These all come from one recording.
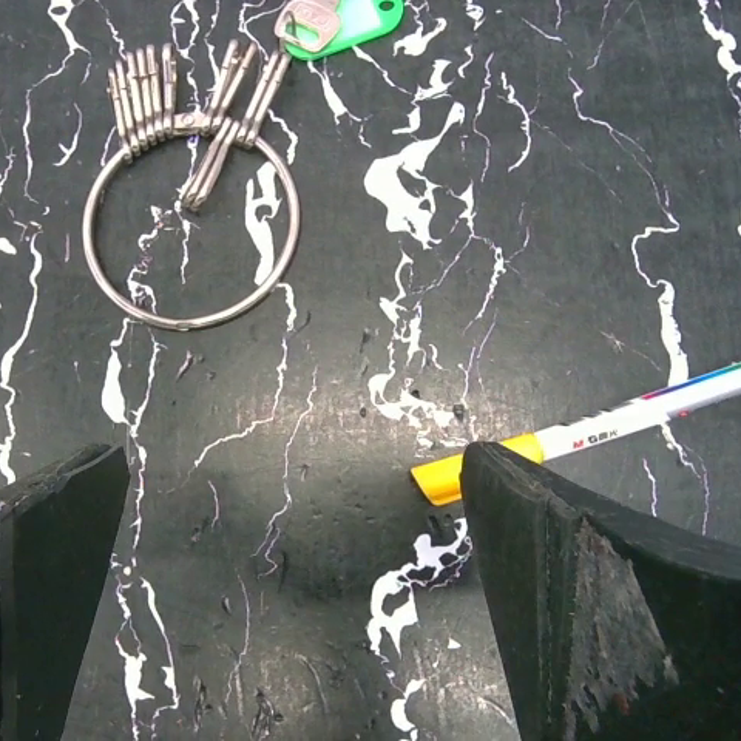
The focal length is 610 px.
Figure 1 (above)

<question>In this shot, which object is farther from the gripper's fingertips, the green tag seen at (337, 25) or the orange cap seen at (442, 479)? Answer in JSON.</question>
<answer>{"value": "green tag"}</answer>
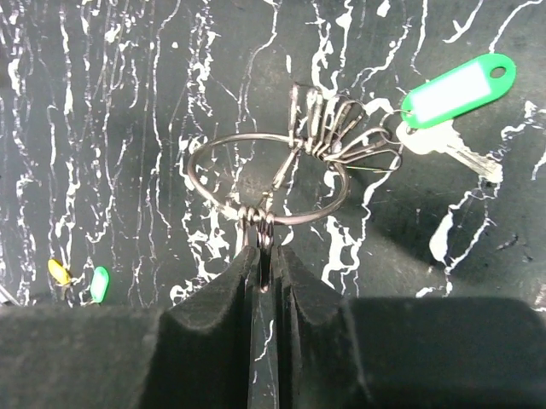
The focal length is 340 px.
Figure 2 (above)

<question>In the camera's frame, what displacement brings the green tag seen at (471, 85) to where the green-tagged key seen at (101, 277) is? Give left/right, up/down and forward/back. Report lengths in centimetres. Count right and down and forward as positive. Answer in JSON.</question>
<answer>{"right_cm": -28.3, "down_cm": 13.4, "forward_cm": 21.9}</answer>
